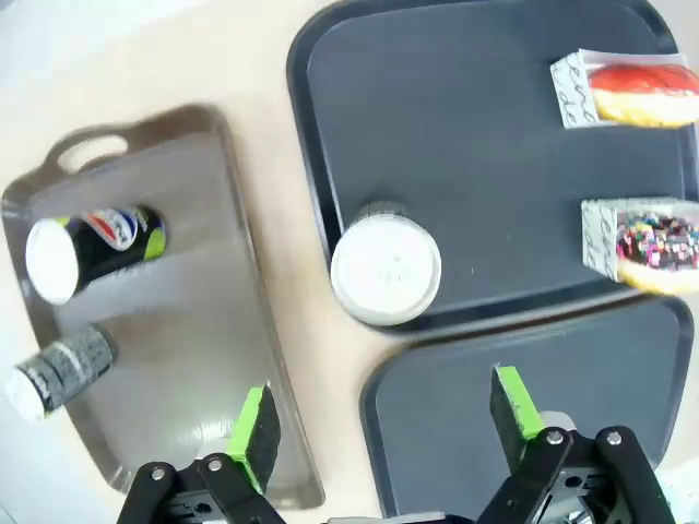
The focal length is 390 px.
[request] Would the spot at <395, 226> be farther from the viewpoint than the spot at <613, 44>?
[reply] No.
